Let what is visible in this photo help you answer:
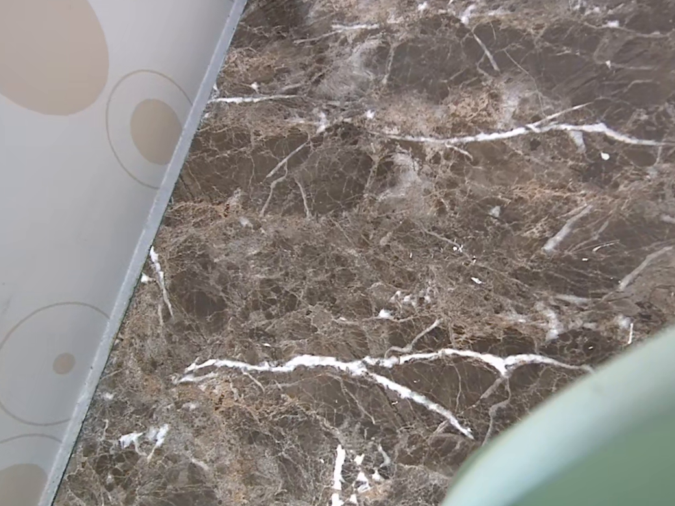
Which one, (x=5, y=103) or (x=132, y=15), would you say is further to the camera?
(x=132, y=15)

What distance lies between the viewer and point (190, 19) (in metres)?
0.524

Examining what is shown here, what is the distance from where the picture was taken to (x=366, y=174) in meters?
0.360

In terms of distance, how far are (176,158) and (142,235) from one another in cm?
8.4

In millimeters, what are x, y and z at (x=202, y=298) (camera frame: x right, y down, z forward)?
(-104, 37, 385)

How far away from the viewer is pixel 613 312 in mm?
242

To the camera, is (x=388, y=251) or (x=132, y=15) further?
(x=132, y=15)

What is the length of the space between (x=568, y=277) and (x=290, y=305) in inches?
8.03

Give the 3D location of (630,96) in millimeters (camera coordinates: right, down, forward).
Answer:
(208, -105, 286)

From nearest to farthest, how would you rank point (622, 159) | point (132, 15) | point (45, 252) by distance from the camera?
point (622, 159) → point (45, 252) → point (132, 15)

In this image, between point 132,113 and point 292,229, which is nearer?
point 292,229

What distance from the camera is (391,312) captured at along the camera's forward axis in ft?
1.014

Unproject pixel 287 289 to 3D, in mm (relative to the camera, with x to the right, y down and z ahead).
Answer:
(-35, 28, 353)

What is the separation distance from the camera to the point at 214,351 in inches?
14.26

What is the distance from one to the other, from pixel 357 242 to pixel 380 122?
0.099 meters

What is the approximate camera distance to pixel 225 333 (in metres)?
0.364

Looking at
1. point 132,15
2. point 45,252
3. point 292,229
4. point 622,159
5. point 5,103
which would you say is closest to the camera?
point 622,159

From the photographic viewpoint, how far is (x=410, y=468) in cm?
26.4

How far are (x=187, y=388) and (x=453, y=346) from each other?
0.209 m

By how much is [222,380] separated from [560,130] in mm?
305

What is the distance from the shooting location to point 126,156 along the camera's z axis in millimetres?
481

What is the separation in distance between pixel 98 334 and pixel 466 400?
368mm

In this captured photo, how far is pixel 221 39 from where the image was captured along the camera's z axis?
0.557m
